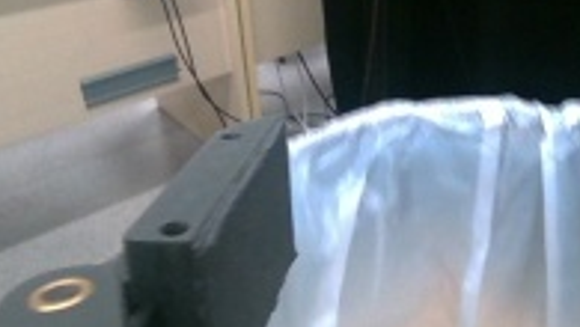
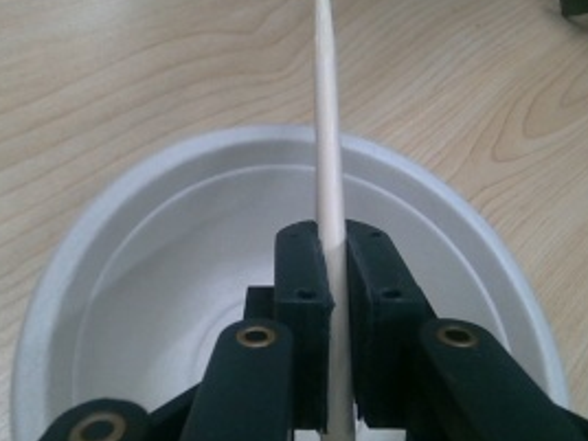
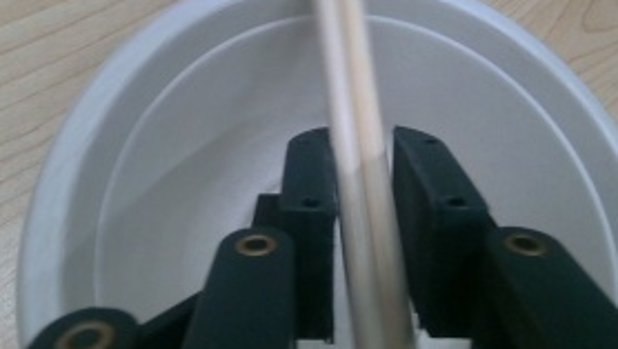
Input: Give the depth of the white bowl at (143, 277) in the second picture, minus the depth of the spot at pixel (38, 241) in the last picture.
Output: 0.05 metres
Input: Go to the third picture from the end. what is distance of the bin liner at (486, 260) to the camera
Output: about 0.32 metres
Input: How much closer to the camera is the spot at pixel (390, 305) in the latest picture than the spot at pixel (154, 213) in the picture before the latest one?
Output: 0.04 metres
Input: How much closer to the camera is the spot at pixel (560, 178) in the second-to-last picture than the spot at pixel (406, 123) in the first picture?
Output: 0.07 metres
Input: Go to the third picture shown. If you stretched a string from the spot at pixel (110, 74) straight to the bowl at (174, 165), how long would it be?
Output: about 0.03 metres
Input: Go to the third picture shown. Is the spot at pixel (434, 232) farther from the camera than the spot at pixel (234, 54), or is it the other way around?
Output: the spot at pixel (234, 54)
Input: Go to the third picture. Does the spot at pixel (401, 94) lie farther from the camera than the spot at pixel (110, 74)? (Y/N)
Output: Y
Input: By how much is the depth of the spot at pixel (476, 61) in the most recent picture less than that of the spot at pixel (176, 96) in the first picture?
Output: 1.94 metres
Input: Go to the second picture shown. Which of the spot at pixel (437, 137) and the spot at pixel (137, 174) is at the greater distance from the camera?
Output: the spot at pixel (437, 137)
